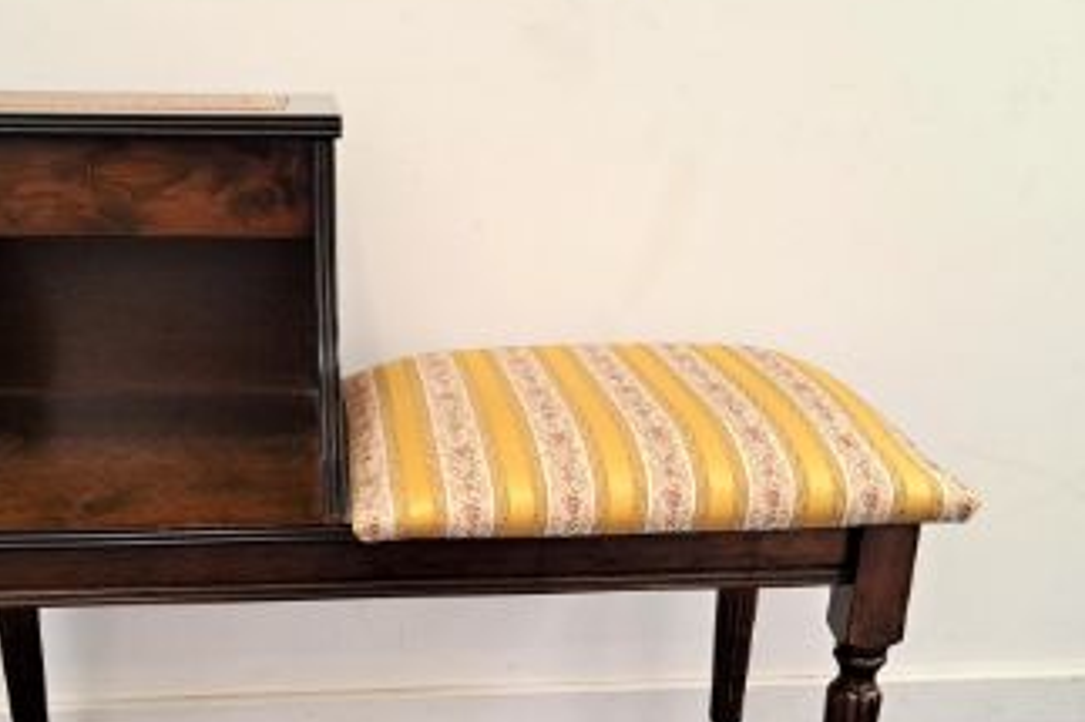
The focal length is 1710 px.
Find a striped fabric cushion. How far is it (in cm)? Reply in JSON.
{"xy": [623, 448], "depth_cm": 131.2}
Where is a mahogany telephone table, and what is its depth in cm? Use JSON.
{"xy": [233, 455], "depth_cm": 141.3}
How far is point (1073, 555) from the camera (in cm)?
187.3
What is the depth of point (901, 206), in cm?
169.9
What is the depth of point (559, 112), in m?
1.634
